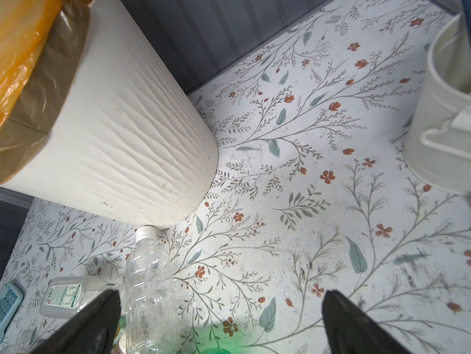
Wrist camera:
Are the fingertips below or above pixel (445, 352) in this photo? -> In the photo, the fingertips are above pixel (445, 352).
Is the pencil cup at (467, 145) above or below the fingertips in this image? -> In the image, the pencil cup at (467, 145) is above the fingertips.
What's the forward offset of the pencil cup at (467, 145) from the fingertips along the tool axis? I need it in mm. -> For the fingertips to be even with the pencil cup at (467, 145), the arm must advance 78 millimeters.
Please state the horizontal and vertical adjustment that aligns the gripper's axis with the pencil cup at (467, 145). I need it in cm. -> The in-plane displacement from the gripper axis to the pencil cup at (467, 145) amounts to 17.4 centimeters right and 4.3 centimeters up.
